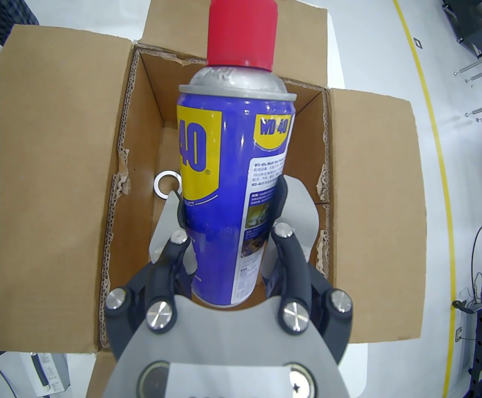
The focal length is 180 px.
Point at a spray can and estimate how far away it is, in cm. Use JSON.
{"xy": [233, 150], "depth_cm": 8.5}
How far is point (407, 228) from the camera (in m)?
0.203
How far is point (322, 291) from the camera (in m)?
0.072
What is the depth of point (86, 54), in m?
0.165
